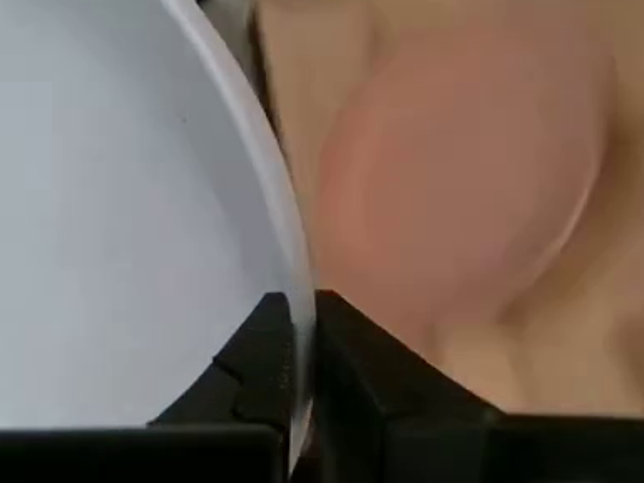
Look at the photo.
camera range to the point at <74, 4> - 114mm.
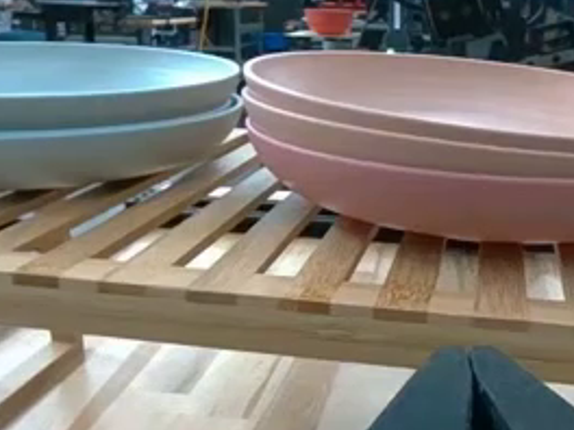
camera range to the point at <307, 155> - 227mm.
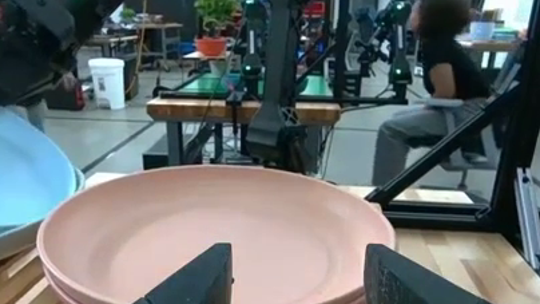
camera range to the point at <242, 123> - 1777mm.
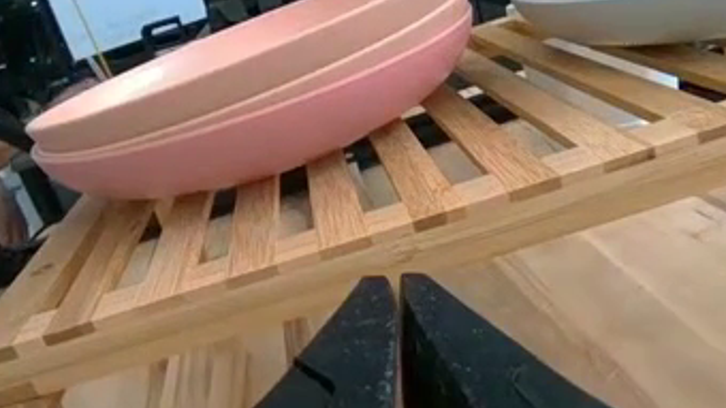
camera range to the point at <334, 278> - 194mm.
